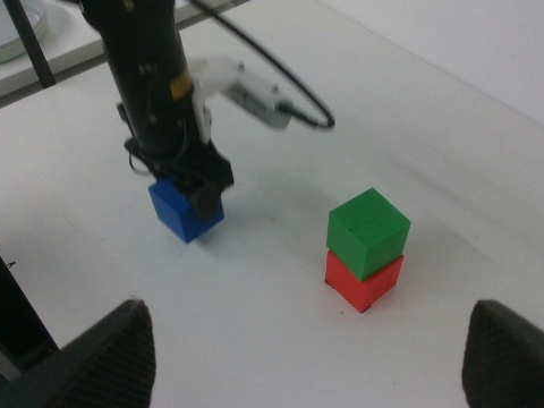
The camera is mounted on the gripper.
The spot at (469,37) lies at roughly 664 mm from the camera.
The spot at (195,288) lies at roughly 499 mm from the camera.
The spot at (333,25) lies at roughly 813 mm from the camera.
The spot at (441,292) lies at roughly 495 mm from the camera.
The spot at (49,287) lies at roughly 502 mm from the camera.
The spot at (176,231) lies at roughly 512 mm from the camera.
